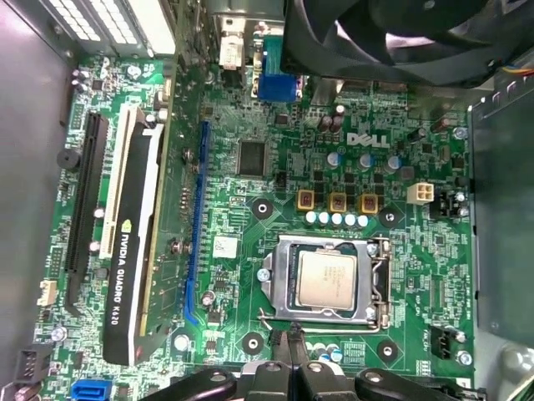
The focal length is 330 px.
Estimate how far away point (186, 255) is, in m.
0.167
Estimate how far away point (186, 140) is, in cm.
15.0
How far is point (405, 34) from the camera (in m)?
0.121
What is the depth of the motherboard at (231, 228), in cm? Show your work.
True span ~ 24.5 cm
Edges: (52, 228), (471, 228)
Span in pixels = 471 - 52 = 419 px
Distance from the camera = focal length * true span / span in pixels = 330 * 24.5 / 419 = 19.3 cm
